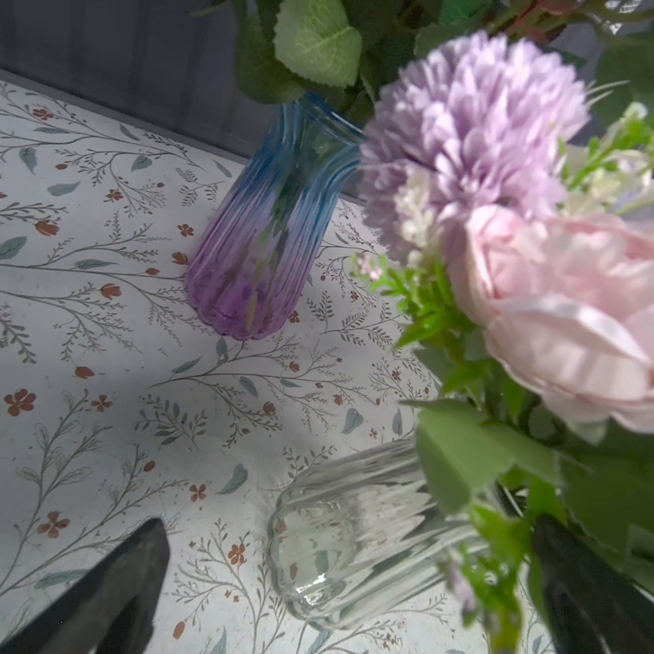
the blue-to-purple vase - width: 8 centimeters.
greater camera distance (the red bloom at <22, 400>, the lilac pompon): The red bloom.
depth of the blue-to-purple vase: 29 centimeters.
